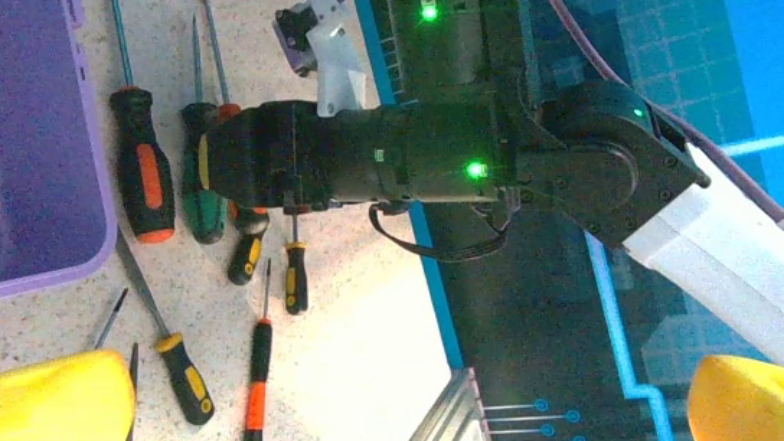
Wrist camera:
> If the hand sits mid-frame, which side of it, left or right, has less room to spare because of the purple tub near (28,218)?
Left.
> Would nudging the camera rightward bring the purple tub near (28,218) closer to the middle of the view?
No.
